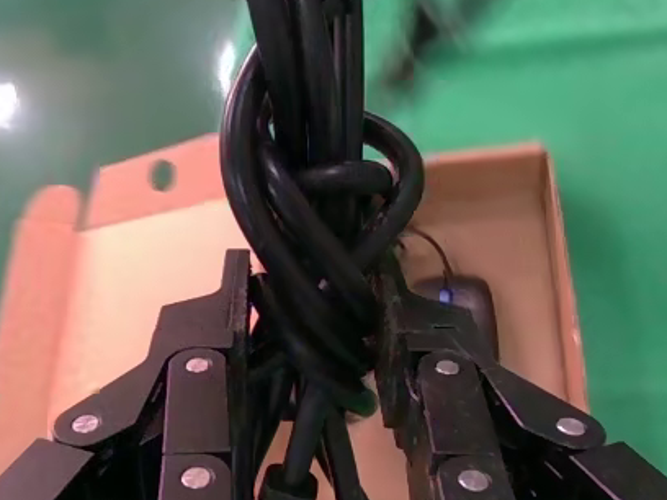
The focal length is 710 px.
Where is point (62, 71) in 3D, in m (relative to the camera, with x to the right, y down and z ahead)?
(-0.247, -0.163, 0.633)

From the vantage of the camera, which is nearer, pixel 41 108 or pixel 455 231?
pixel 455 231

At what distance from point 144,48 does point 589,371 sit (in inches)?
17.54

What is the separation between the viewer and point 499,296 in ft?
1.495

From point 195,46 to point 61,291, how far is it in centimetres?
23.8

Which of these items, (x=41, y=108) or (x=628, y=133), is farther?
(x=41, y=108)

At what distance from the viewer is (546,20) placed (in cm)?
53.7

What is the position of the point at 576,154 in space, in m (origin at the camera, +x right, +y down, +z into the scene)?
(0.158, -0.063, 0.487)

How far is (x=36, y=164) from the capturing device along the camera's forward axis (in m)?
0.596

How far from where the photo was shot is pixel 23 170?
596mm

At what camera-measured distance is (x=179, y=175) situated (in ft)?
1.765

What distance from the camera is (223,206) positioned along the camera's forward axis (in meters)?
0.519

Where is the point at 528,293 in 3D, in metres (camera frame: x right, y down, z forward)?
(0.119, 0.027, 0.452)

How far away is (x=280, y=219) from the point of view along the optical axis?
0.490 feet

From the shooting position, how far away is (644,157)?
0.474 meters

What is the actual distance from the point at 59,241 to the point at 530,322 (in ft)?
1.171

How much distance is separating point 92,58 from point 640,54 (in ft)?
1.459

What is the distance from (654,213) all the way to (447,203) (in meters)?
0.126

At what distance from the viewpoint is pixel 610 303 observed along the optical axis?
1.446 ft

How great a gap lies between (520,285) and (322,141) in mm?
330
